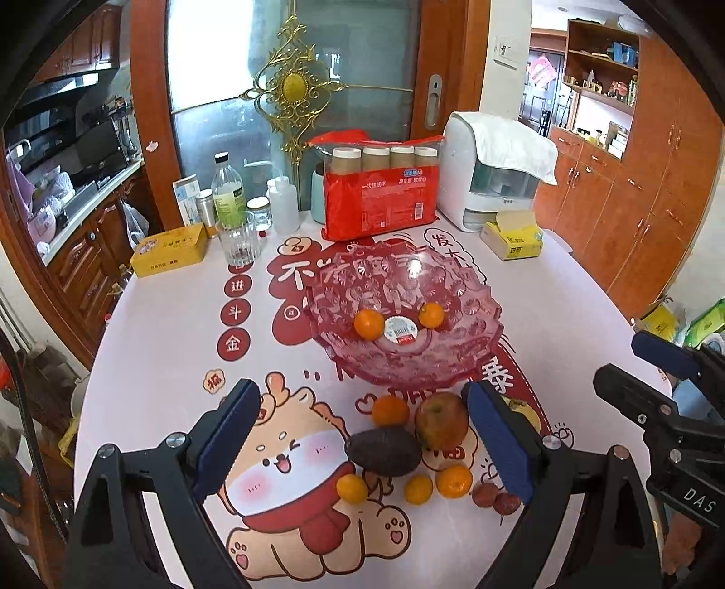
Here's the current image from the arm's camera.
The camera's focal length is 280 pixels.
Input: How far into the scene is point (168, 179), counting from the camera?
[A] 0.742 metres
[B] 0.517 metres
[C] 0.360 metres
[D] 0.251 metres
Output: B
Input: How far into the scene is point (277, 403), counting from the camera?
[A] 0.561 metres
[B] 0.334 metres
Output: B
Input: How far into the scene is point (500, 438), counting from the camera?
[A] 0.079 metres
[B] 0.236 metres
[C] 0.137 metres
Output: A
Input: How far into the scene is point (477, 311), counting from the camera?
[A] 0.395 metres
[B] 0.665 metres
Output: A
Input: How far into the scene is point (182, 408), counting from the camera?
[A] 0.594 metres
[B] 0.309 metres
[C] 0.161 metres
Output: B
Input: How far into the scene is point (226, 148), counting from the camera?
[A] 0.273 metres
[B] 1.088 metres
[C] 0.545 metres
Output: C
